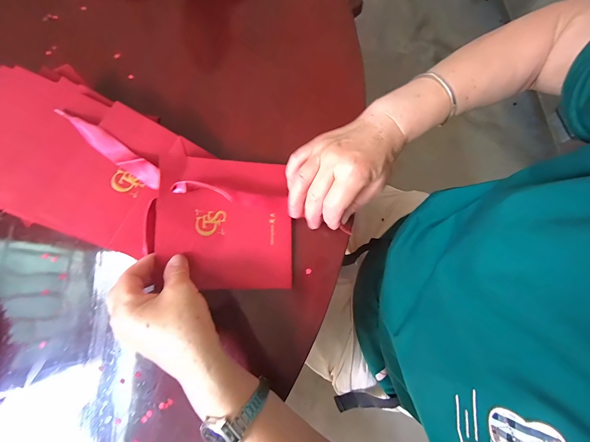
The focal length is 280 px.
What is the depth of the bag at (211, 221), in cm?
29.2
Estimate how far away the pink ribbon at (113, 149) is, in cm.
28.5
